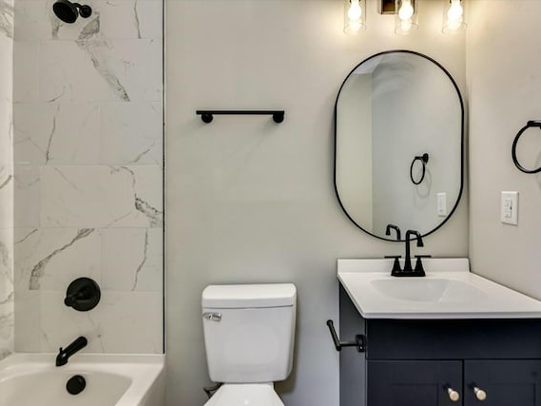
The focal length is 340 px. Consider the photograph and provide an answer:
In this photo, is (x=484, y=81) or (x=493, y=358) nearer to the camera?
(x=493, y=358)

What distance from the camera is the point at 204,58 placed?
1.59m

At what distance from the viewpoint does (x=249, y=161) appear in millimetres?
1589

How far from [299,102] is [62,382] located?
1664 millimetres

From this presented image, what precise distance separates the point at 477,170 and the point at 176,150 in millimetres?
1385

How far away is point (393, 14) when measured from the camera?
1559 millimetres

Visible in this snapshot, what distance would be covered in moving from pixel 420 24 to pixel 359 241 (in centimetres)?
107

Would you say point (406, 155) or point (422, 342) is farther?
point (406, 155)

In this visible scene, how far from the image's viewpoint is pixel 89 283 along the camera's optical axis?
157 centimetres

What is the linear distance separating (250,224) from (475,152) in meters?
1.08

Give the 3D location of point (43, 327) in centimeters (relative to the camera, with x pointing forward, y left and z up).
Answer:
(159, 105, -58)

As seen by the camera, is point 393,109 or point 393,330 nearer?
point 393,330

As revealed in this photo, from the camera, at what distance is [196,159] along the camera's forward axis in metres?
1.59

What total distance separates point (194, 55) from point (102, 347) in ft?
4.69

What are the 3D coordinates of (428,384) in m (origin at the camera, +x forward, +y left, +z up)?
(1.02, -0.49, -0.56)

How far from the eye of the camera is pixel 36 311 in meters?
1.59

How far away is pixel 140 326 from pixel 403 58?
177 centimetres

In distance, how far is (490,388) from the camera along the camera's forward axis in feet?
3.31

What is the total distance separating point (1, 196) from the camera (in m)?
1.54

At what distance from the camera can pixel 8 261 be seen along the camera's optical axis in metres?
1.57

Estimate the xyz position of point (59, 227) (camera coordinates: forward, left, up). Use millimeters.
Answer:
(1589, 976, -114)
